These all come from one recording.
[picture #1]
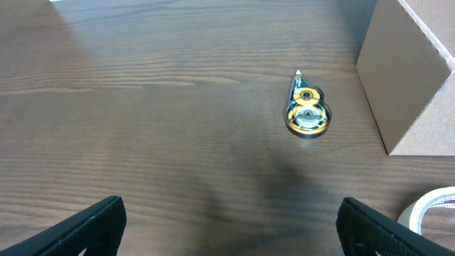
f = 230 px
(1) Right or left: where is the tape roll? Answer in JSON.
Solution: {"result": "right"}
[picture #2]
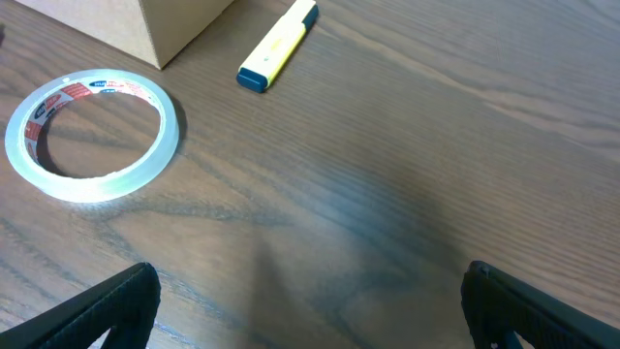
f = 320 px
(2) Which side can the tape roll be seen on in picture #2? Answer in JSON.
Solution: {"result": "left"}
